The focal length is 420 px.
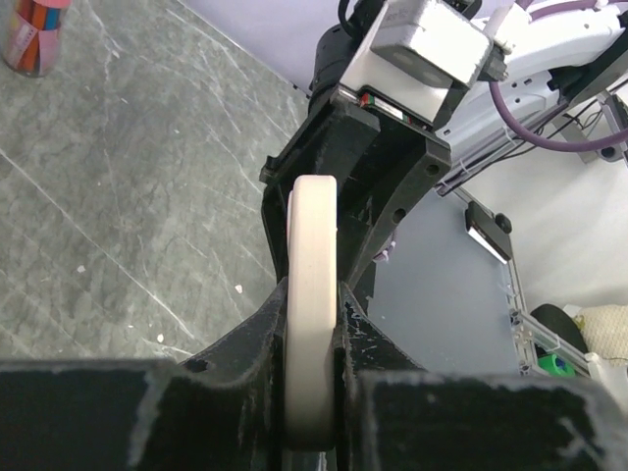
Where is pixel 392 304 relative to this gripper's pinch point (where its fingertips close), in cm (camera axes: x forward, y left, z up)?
(49.0, -11.9, -8.7)

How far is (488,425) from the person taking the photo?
0.103 ft

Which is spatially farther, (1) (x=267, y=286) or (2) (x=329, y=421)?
(1) (x=267, y=286)

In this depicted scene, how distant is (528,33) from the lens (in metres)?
0.356

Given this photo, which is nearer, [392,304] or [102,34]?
[102,34]

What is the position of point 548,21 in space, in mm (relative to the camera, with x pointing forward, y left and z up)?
(361, -207, 189)

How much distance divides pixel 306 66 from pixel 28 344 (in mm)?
632

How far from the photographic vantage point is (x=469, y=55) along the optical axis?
0.608 feet

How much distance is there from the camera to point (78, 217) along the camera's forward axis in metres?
0.415

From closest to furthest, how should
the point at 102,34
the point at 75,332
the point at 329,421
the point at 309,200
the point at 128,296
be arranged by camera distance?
the point at 329,421
the point at 309,200
the point at 75,332
the point at 128,296
the point at 102,34

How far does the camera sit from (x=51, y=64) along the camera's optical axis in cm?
45.9

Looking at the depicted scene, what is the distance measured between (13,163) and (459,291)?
688mm

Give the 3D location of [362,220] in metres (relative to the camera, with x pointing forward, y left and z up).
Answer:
(0.251, -0.029, 0.009)

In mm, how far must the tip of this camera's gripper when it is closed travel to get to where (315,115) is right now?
123

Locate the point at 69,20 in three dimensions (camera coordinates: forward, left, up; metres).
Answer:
(0.524, 0.296, 0.261)

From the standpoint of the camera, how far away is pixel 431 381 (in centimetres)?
3.4

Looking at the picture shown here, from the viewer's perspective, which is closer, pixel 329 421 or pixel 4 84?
pixel 329 421

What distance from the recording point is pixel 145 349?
15.51 inches

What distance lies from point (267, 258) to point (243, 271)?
4.1 cm

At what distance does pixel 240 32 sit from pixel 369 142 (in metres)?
0.637

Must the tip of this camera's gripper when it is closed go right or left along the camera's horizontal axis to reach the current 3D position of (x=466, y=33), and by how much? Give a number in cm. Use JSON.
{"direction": "right", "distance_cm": 6.5}

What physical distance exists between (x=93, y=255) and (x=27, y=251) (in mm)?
51

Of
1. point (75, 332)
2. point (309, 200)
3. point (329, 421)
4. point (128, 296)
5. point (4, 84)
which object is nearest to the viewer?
point (329, 421)

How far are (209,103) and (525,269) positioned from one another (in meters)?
1.321

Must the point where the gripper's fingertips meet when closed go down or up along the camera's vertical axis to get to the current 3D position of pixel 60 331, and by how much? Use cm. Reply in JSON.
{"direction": "down", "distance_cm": 6.1}

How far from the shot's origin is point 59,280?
378 mm

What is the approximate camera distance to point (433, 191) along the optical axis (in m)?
0.903
